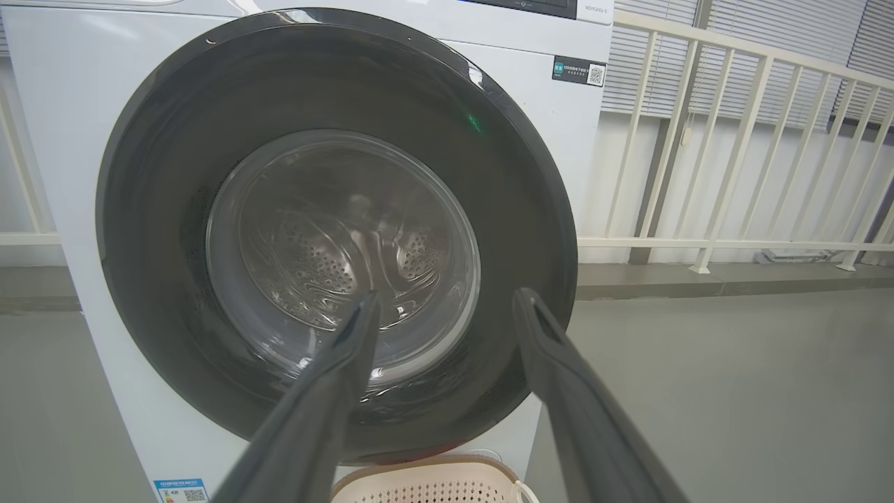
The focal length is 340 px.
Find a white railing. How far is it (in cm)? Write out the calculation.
Pixel: (808, 65)
Edges: (735, 248), (768, 46)
Size in pixels = sqrt((768 - 735)**2 + (248 - 46)**2) = 205 px
True size ~ 91.7 cm
Distance = focal length * true size / size in pixels = 340 * 91.7 / 205 = 152.1 cm
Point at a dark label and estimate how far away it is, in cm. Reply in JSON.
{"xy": [575, 70], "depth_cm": 38.1}
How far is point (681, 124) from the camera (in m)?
1.51
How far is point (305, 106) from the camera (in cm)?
31.9
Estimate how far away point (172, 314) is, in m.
0.36
